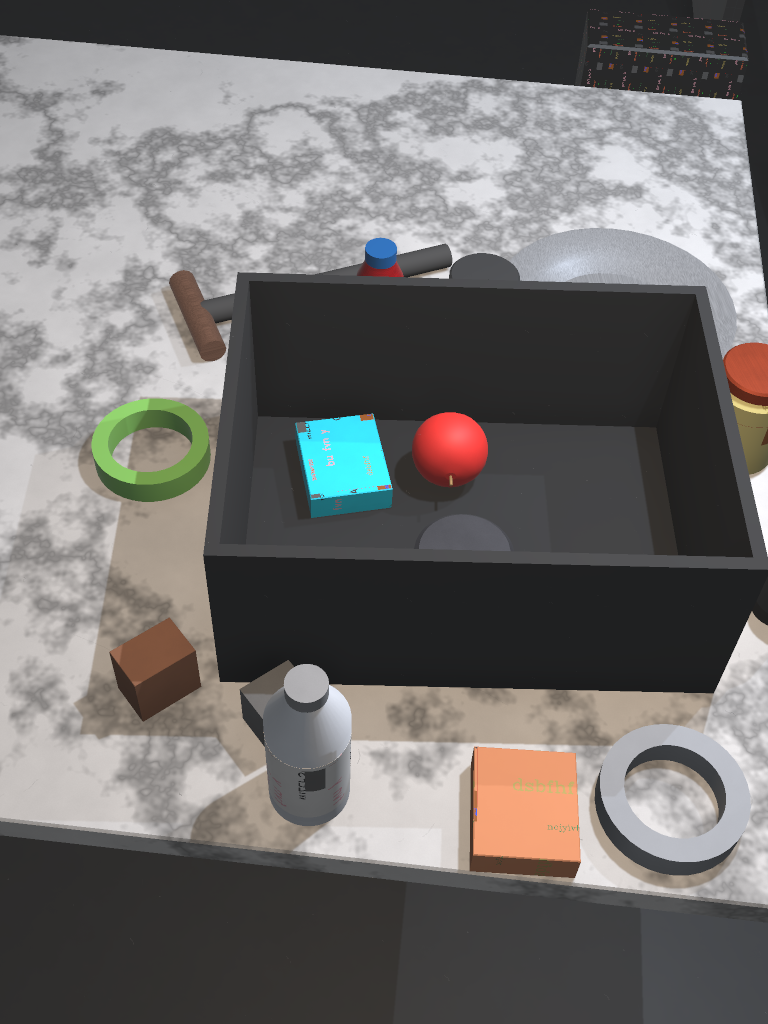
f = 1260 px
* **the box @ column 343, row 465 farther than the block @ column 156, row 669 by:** 16.6 cm
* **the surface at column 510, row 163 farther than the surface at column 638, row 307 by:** 37.6 cm
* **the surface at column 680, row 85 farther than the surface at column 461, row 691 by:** 109.7 cm
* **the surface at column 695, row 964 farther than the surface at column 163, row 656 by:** 73.6 cm
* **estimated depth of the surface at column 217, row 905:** 173.0 cm
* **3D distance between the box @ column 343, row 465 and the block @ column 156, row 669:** 26.9 cm
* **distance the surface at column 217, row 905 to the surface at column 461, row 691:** 86.6 cm
